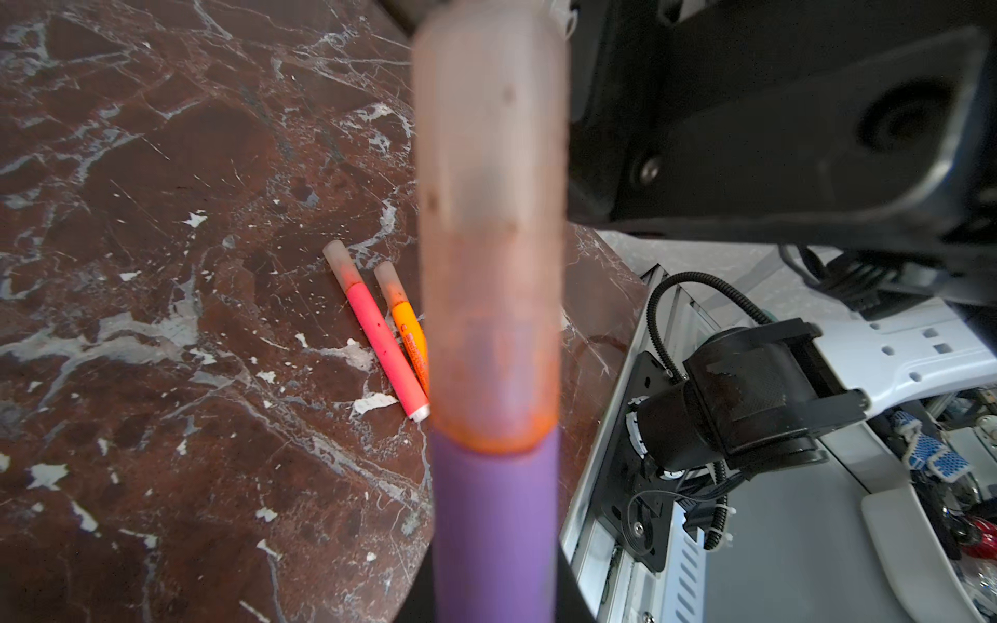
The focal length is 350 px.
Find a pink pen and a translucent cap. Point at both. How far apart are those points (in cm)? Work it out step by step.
Pink pen: pixel (406, 386), depth: about 22.8 cm
Translucent cap: pixel (389, 282), depth: about 26.3 cm
Gap across the image: about 6.9 cm
Depth gap = 26.3 - 22.8 = 3.5 cm
Distance = sqrt(gap across the image^2 + depth gap^2) = sqrt(6.9^2 + 3.5^2) = 7.7 cm
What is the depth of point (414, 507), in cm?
20.5
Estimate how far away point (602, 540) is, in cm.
25.7
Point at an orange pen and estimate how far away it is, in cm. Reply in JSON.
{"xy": [406, 323], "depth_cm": 25.0}
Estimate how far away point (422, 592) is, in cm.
6.6
